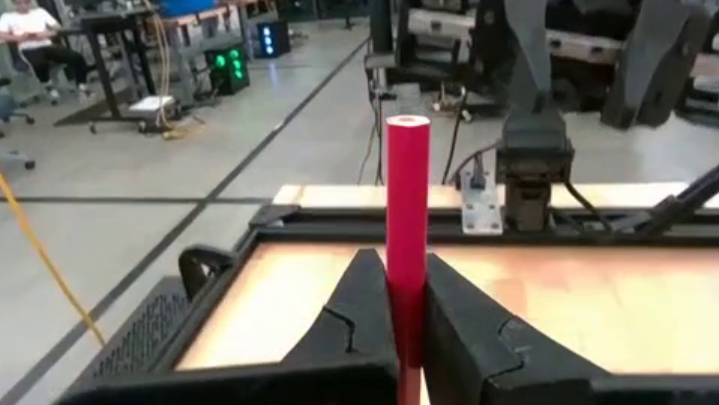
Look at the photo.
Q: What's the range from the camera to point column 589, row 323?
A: ~486 mm
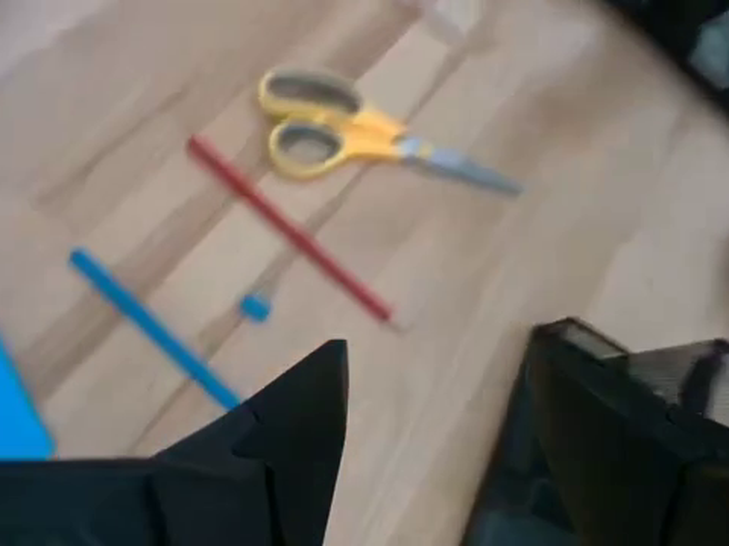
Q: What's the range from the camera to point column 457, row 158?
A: ~354 mm
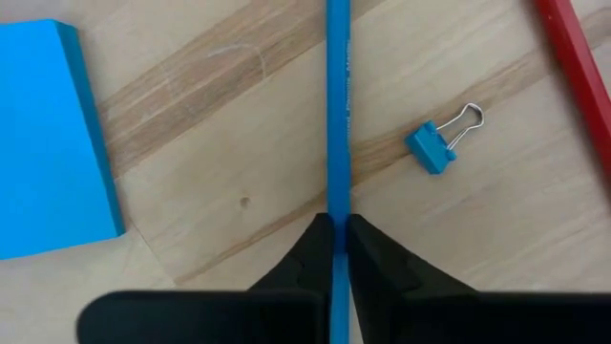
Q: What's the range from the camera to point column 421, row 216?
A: ~106 mm
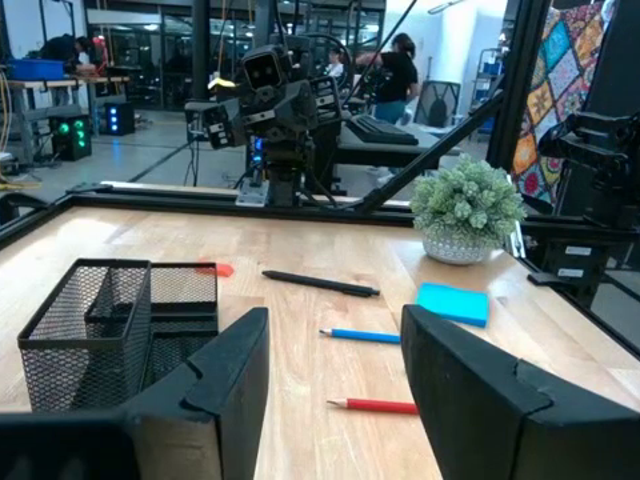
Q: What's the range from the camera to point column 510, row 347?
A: ~437 mm
